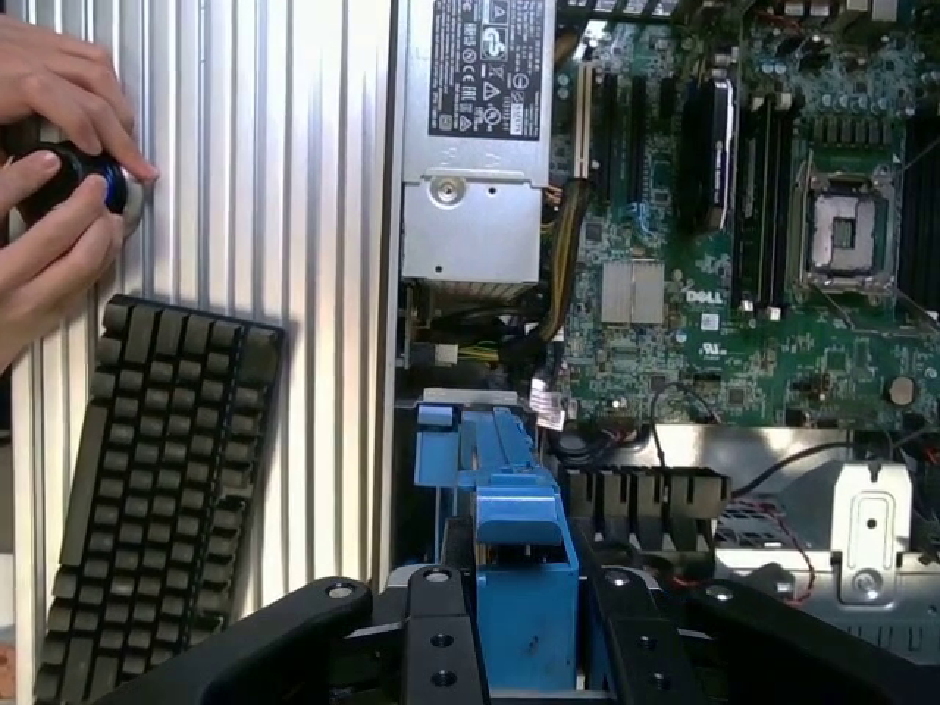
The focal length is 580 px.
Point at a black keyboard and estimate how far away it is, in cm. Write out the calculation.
Position in the image: (178, 414)
Endpoints: (71, 497), (245, 529)
Size in pixels = sqrt((245 - 71)**2 + (529 - 497)**2) = 177 px
Actual size ~ 11.9 cm
Distance = focal length * actual size / size in pixels = 580 * 11.9 / 177 = 39.0 cm
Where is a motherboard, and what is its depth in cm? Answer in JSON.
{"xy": [758, 256], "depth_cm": 38.9}
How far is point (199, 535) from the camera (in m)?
0.401
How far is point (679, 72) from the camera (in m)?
0.410
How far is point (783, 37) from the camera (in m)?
0.408
